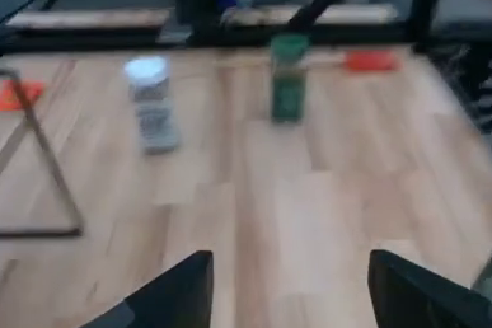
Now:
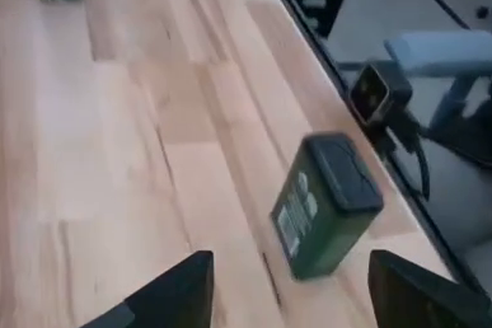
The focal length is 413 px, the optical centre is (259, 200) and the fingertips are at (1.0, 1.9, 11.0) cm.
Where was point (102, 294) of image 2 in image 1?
out of view
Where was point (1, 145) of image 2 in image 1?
[256, 235]
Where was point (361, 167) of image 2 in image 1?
out of view
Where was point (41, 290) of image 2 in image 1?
out of view
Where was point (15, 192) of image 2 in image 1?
[267, 271]
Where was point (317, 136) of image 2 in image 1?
out of view
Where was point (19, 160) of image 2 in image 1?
[267, 247]
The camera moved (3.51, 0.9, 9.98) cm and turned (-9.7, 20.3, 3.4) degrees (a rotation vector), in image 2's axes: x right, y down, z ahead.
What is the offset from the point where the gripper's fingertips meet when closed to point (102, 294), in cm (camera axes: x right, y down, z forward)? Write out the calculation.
Match in image 1: out of view, so can't triangulate
Depth ≈ 24.1 cm
Right of the camera = (x - centre x) · depth / focal length = (102 - 259) · 24.1 / 413 = -9.2 cm
Down from the camera = (y - centre y) · depth / focal length = (294 - 200) · 24.1 / 413 = 5.5 cm
Offset = (right, down, depth) - fingertips = (-9.2, 5.5, 24.1) - (1.0, 1.9, 11.0) = (-10.2, 3.6, 13.1) cm
Would the fingertips close on that exact spot? no
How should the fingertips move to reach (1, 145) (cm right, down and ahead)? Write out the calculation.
Match in image 1: (256, 235)
Lens distortion: small
With the camera's turn undone = (256, 235) rotated by (9.7, -20.3, -3.4) degrees = (103, 169)
Disparity in x = 103 - 1 = 102 px
Pixels from centre = 103 - 259 = -156 px
Depth = (focal length · move right - pixels from centre · move ahead) / disparity = (413 · 3.51 - (-156) · 9.98) / 102 = (1449.63 - (-1556.88)) / 102 = 3006.51 / 102 = 29.5 cm
Right of the camera ≈ -18.6 cm
Down from the camera ≈ -4.0 cm
Offset = (right, down, depth) - fingertips = (-18.6, -4.0, 29.5) - (1.0, 1.9, 11.0) = (-19.6, -5.9, 18.5) cm
Would the fingertips close on that exact spot? no
